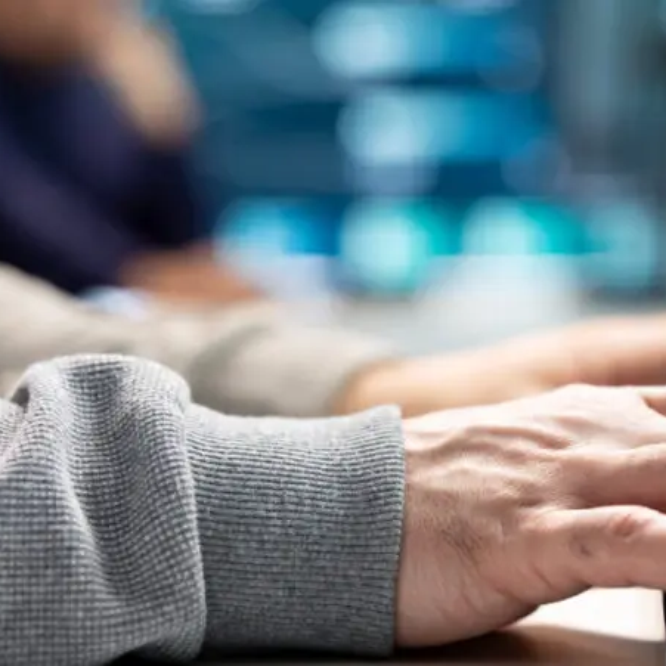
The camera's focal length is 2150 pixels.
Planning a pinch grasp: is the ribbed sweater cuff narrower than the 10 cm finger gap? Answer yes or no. Yes
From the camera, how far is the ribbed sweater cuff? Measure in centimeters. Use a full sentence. The depth of the ribbed sweater cuff is 75.4 cm.
